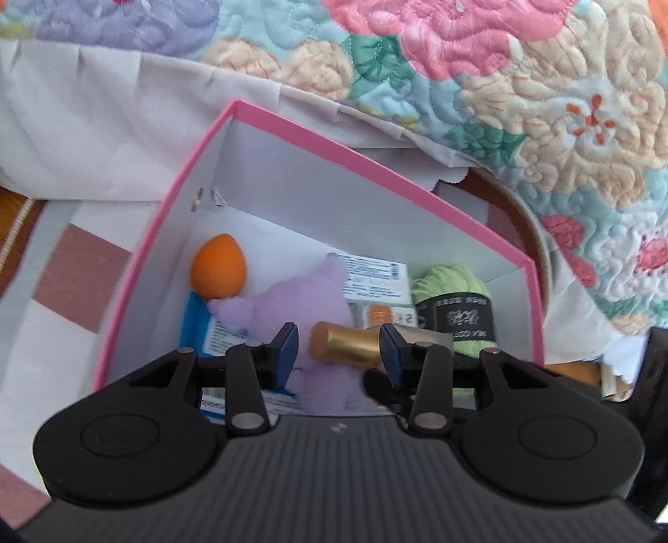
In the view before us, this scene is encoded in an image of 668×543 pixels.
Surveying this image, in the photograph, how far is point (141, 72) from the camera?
14.1 centimetres

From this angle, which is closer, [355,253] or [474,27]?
[474,27]

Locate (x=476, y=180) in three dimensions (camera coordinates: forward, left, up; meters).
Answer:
(0.272, -0.134, 0.074)

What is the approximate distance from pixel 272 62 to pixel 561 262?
30.8cm

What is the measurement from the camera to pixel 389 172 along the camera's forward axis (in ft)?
0.631

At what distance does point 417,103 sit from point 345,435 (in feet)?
0.690

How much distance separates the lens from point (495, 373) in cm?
7.8

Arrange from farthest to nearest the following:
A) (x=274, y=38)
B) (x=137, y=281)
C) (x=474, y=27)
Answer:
(x=274, y=38), (x=474, y=27), (x=137, y=281)

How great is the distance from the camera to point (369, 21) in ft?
0.524

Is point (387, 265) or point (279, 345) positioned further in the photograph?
point (387, 265)

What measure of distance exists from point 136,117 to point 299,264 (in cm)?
17.3

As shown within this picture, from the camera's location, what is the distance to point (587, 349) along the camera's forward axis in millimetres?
297

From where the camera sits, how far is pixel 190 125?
191 millimetres

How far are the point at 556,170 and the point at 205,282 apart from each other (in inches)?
10.33

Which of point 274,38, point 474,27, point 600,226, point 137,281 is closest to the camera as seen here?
point 137,281

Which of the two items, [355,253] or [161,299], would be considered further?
[355,253]

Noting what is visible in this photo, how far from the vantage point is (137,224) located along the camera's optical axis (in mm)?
208

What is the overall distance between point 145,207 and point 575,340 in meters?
0.481

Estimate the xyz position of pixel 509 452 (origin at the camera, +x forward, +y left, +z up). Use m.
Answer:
(0.046, -0.034, -0.038)

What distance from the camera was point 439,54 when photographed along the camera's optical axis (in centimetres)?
16.1

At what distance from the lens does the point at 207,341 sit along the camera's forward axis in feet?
0.593

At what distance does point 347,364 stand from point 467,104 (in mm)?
186

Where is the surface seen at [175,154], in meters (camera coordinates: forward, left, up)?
(0.202, 0.120, 0.077)
